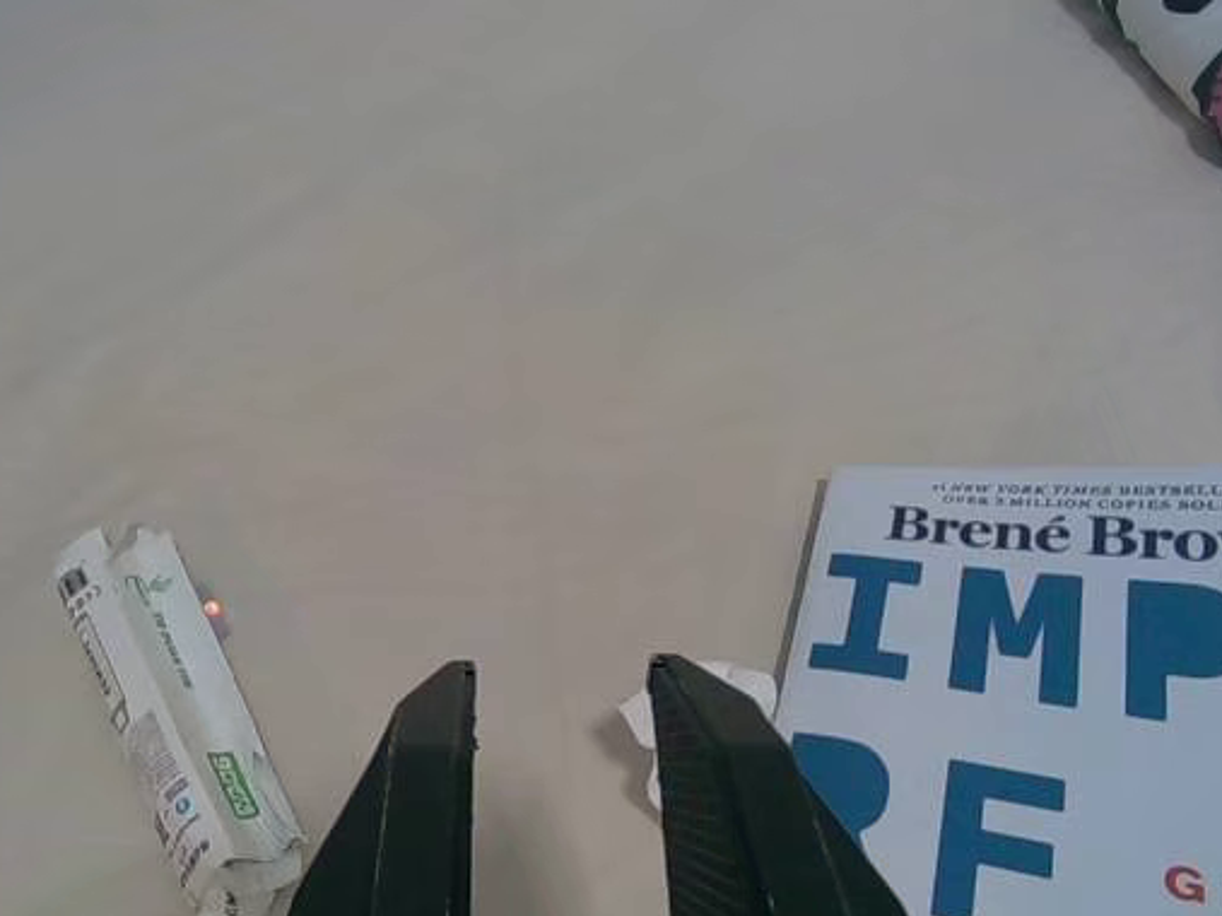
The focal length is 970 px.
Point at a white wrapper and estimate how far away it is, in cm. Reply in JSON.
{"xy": [210, 789], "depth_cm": 26.3}
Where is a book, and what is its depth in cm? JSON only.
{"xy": [1008, 688], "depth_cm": 24.1}
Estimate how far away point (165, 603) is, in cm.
30.6
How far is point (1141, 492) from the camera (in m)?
0.257
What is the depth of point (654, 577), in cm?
29.3
